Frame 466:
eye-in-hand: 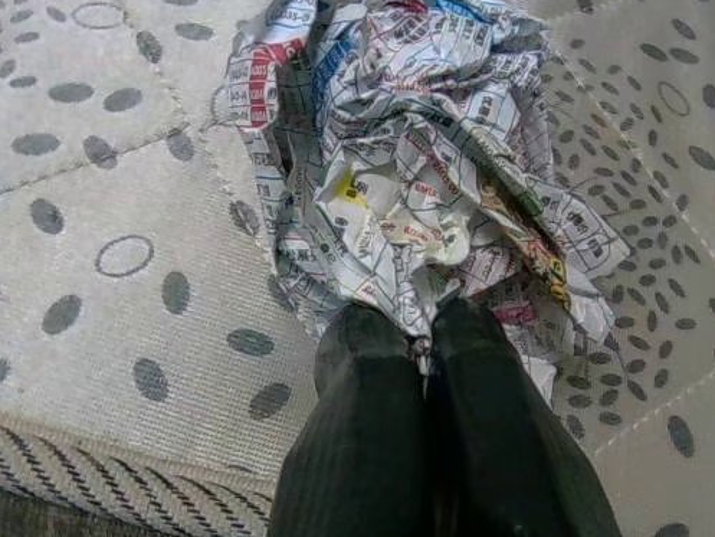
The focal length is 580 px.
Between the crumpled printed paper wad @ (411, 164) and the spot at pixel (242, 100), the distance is 0.031 m.
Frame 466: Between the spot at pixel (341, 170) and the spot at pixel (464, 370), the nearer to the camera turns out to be the spot at pixel (464, 370).
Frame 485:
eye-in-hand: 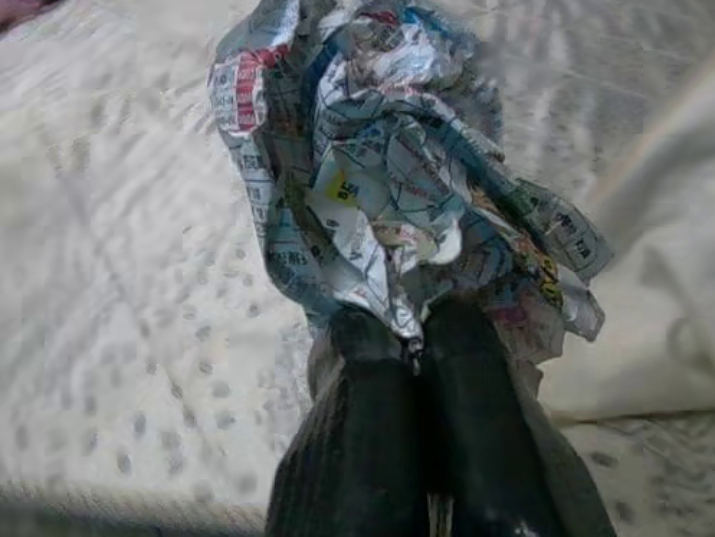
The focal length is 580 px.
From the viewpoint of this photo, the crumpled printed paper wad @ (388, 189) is 0.102 m away.
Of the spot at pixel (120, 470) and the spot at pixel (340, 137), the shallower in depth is the spot at pixel (340, 137).
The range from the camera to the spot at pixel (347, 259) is 0.098 m.
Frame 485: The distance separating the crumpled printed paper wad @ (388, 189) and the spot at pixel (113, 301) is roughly 0.250 m.
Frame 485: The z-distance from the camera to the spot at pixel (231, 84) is 0.100 m.
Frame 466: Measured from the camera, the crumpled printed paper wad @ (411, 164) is 0.101 m away.
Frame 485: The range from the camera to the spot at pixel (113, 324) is 0.295 m.
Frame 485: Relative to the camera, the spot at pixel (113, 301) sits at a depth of 0.311 m.
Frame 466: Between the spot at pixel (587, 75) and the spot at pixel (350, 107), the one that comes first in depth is the spot at pixel (350, 107).
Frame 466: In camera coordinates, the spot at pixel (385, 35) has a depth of 0.107 m.
